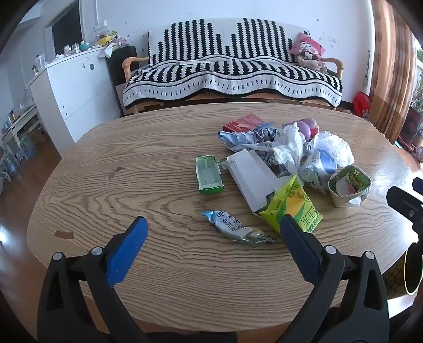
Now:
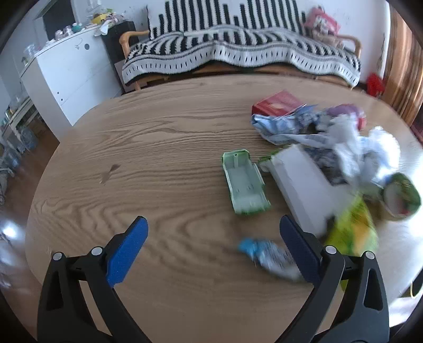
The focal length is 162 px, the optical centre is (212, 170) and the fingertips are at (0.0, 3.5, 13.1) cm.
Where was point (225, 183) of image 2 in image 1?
[196, 177]
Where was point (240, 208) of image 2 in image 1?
[202, 188]
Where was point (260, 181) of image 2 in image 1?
[218, 173]
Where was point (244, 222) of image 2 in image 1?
[208, 201]
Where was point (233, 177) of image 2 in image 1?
[203, 174]
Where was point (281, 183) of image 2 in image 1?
[233, 174]
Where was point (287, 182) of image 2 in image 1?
[237, 173]
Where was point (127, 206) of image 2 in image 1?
[127, 194]
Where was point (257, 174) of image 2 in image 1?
[217, 168]
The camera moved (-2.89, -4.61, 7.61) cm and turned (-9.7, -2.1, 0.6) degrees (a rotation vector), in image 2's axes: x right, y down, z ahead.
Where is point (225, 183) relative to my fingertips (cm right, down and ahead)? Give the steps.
Same point in image 1: (196, 177)
Lens distortion: small
With the camera's turn undone = (196, 177) rotated by (9.7, 2.1, -0.6) degrees = (202, 150)
Parallax in y = 150 - 183 = -33 px
Pixels from centre = 150 - 170 = -20 px
Depth = (focal length · move down - pixels from centre · move ahead) / parallax = (162 · (-4.61) - (-20) · 7.61) / (-33) = (-746.82 - (-152.2)) / (-33) = -594.62 / (-33) = 18.0 cm
Right of the camera = (x - centre x) · depth / focal length = (225 - 212) · 18.0 / 162 = 1.4 cm
Down from the camera = (y - centre y) · depth / focal length = (183 - 170) · 18.0 / 162 = 1.4 cm
From the fingertips = (right, down, depth) - fingertips = (1.4, 1.4, 18.0) - (0.0, 3.5, 13.1) = (1.4, -2.1, 4.9) cm
Between the fingers? no
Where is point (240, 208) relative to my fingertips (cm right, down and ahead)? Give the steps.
Same point in image 1: (202, 188)
Lens distortion: small
With the camera's turn undone = (202, 188) rotated by (9.7, 2.1, -0.6) degrees = (208, 161)
Parallax in y = 161 - 208 = -47 px
Pixels from centre = 161 - 170 = -9 px
Depth = (focal length · move down - pixels from centre · move ahead) / parallax = (162 · (-4.61) - (-9) · 7.61) / (-47) = (-746.82 - (-68.49)) / (-47) = -678.33 / (-47) = 14.4 cm
Right of the camera ≈ 2.6 cm
Down from the camera ≈ 3.5 cm
From the fingertips = (right, down, depth) - fingertips = (2.6, 3.5, 14.4) - (0.0, 3.5, 13.1) = (2.6, 0.0, 1.3) cm
Between the fingers? maybe
